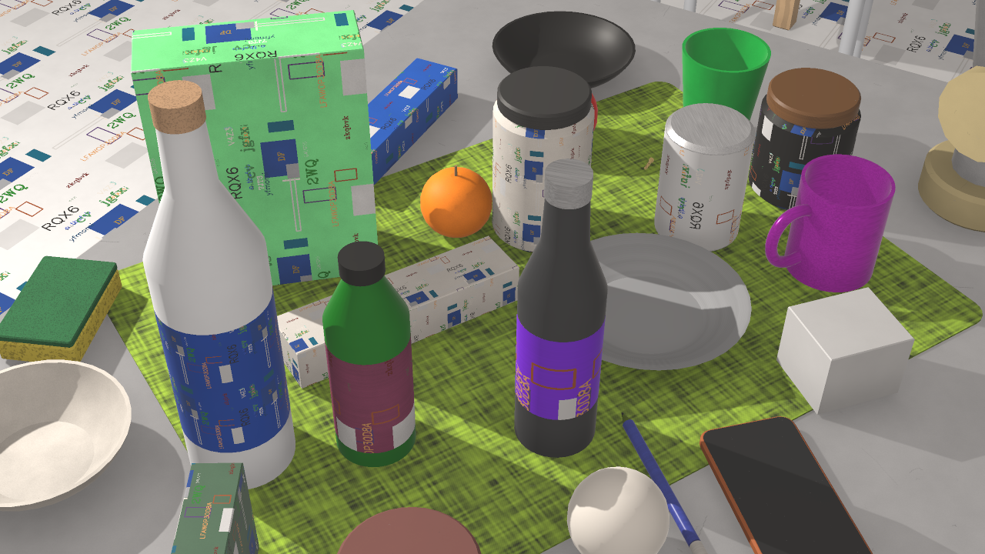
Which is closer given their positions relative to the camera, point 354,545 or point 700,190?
point 354,545

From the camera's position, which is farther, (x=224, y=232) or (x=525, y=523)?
(x=525, y=523)

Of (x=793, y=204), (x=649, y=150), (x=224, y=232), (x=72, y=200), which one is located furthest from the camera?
(x=72, y=200)

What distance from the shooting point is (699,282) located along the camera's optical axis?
1014mm

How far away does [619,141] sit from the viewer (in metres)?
1.187

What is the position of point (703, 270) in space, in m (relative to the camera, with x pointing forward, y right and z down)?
(1.018, 0.176, -0.005)

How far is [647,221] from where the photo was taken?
1091 mm

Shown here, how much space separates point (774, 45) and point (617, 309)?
1.580 ft

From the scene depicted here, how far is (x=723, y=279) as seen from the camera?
1.005 metres

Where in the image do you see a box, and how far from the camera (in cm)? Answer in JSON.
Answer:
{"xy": [843, 350], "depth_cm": 88.4}

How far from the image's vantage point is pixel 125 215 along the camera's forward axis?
233.2 centimetres

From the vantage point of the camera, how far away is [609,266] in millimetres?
1028

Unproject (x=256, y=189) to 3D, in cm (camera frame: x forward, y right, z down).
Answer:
(95.6, -18.5, -6.8)

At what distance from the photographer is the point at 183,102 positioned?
2.238ft

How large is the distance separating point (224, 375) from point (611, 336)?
0.327m

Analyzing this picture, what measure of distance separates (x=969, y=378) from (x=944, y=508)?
137 mm

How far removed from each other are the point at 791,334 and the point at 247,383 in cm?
40.8

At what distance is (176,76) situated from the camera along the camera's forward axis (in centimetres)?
87.9
